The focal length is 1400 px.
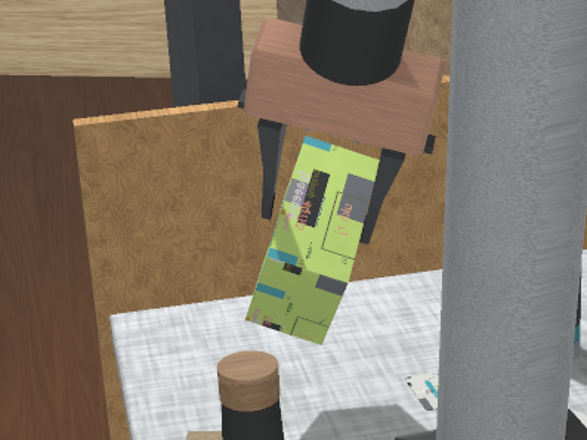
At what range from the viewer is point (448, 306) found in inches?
25.82

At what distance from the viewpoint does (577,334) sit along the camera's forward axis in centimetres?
114.1

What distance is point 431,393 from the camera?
1.108m

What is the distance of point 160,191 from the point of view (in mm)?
1330

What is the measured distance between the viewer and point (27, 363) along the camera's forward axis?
8.759ft

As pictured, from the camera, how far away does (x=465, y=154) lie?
60.8 cm

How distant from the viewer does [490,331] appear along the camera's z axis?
64.1 centimetres

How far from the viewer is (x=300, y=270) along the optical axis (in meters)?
0.971
